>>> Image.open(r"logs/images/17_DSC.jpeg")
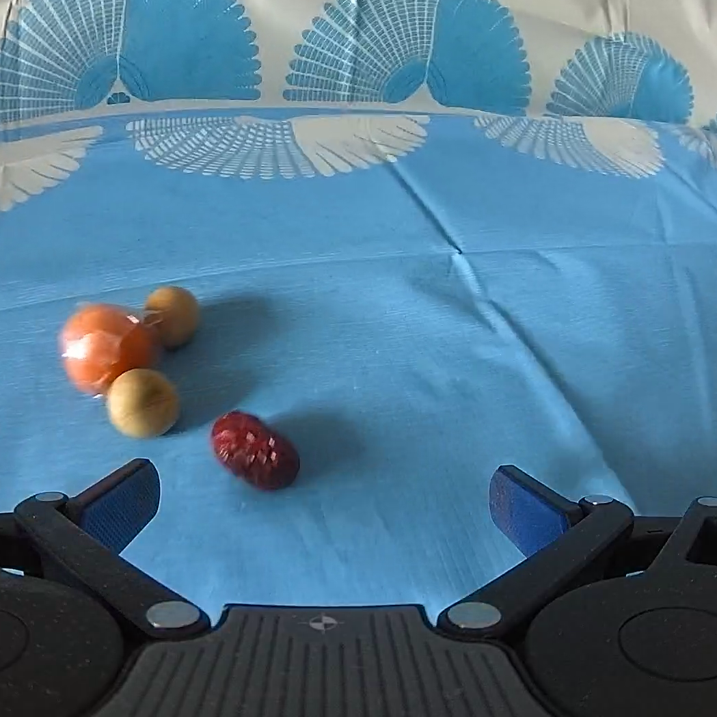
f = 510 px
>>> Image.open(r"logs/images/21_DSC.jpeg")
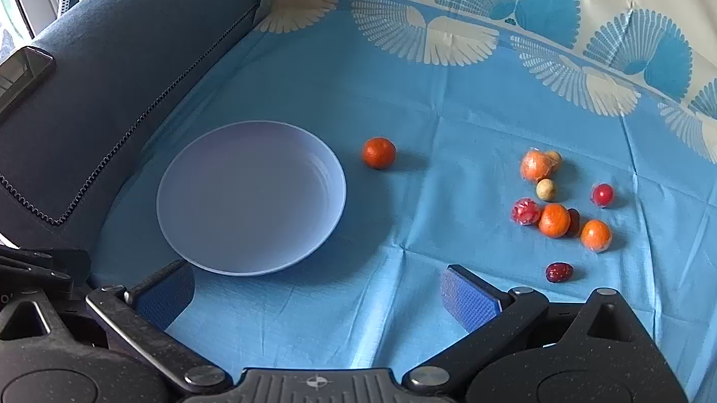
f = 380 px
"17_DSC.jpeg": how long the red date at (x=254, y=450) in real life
0.034 m end to end.
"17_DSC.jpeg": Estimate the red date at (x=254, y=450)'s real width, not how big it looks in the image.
Looks like 0.020 m.
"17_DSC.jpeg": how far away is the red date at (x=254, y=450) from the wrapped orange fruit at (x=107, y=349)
Roughly 0.069 m.
